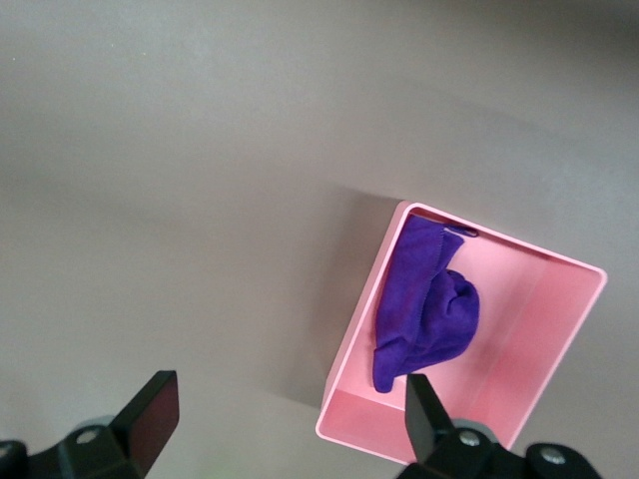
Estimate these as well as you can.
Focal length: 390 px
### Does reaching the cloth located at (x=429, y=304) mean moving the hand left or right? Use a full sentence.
To line up with the cloth located at (x=429, y=304), the gripper must shift right.

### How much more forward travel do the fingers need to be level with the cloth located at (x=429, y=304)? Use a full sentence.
The gripper's remaining advance to be level with the cloth located at (x=429, y=304) is 33.8 cm.

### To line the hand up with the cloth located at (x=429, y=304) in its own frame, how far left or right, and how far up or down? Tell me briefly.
Go 15.6 cm to the right and 6.4 cm down.

